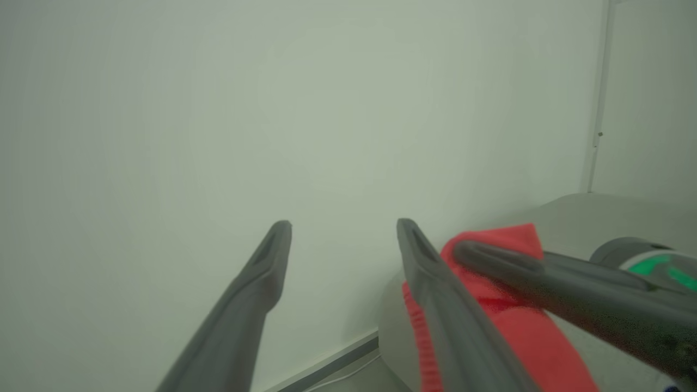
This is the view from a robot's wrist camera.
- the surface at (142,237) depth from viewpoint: 45.7 centimetres
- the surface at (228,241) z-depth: 53.9 centimetres
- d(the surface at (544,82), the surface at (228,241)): 122.4 centimetres
